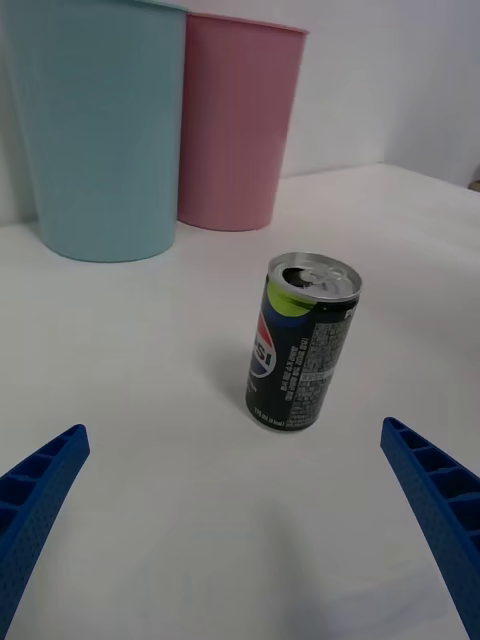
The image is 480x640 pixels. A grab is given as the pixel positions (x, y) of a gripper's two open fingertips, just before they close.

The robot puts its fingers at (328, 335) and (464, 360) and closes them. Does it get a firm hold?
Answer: No

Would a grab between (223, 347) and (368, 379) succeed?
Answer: No

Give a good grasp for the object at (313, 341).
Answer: [[243, 304], [368, 332]]

